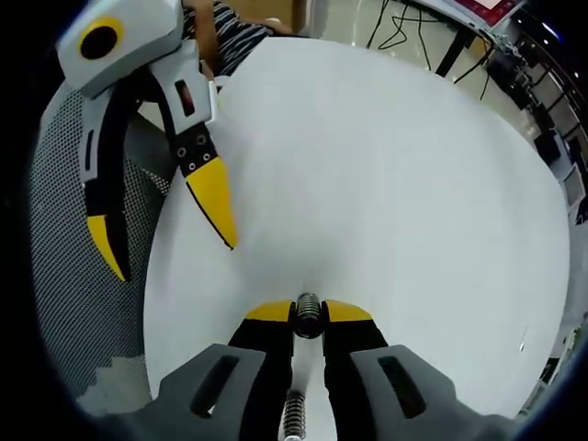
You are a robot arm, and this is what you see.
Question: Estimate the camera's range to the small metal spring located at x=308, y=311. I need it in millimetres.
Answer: ~100 millimetres

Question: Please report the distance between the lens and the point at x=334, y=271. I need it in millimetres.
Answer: ~145 millimetres

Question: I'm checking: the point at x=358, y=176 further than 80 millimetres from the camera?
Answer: yes

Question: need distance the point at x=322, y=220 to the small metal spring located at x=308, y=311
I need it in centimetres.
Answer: ~7.6 centimetres

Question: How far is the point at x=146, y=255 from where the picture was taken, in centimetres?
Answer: ~16.2 centimetres

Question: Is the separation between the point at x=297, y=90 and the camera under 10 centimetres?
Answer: no

